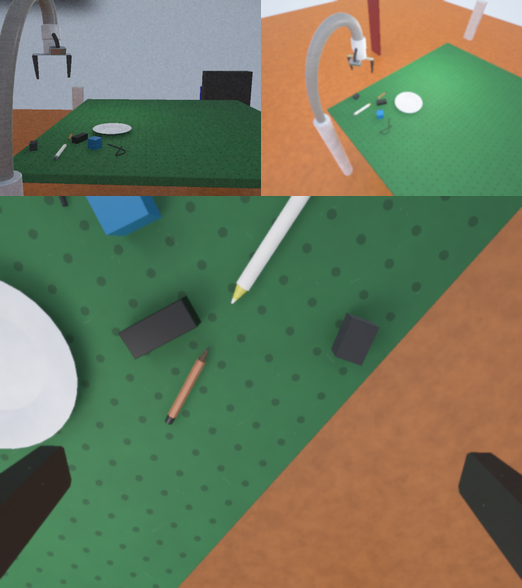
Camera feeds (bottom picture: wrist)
What depth does the camera see the marker near column 269, row 244 at? In mm, please. Roughly is fine. Leave out the unit. 307
What depth does the camera see the pencil near column 187, row 388 at? In mm, please. Roughly is fine. Leave out the unit. 362
What depth does the camera see the point at column 40, row 565 at? In mm, please. Roughly is fine. Leave out the unit. 463
What depth does the camera see the block near column 160, row 327 at? In mm, please. Roughly is fine. Leave out the unit. 323
